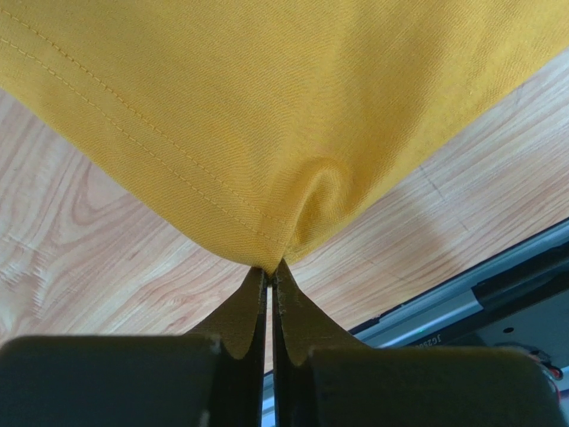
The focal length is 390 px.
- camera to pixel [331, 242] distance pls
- It's about 0.189 meters away.
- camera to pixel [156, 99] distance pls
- It's about 0.132 meters away.
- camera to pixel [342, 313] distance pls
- It's about 0.230 meters away.
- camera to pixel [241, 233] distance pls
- It's about 0.147 meters away.
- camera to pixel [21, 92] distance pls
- It's about 0.127 meters away.
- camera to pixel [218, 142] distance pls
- It's about 0.140 meters away.
